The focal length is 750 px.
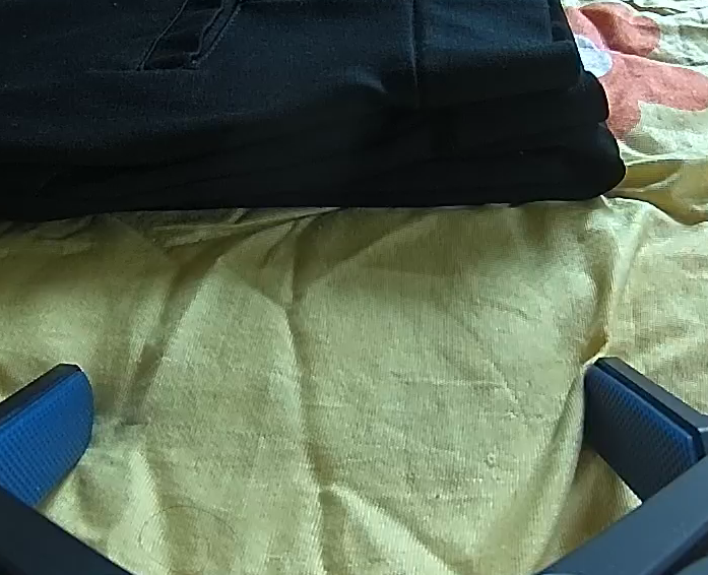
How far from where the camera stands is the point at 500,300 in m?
0.173

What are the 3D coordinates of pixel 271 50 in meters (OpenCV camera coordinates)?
(-0.023, -0.066, 0.203)

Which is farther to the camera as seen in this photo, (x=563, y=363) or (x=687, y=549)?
(x=563, y=363)

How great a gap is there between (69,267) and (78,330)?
0.070ft

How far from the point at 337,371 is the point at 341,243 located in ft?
0.133

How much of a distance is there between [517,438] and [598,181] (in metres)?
0.084

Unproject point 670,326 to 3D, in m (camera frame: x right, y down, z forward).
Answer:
(0.075, 0.011, 0.166)

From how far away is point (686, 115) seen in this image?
22.5cm

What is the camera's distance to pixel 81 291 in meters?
0.174

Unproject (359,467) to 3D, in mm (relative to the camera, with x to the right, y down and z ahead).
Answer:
(1, 36, 145)

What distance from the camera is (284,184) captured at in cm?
19.1

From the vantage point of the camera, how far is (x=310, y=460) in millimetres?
146

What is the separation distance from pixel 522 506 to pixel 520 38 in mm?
131

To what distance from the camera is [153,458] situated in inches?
5.72

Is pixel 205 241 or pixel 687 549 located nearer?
pixel 687 549

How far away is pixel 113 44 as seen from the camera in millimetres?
211

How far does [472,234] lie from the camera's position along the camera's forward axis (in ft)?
0.624

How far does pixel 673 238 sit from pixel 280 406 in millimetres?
111

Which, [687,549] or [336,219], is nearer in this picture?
[687,549]

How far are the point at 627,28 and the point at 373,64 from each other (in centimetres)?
13.7

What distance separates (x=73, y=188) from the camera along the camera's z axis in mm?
181
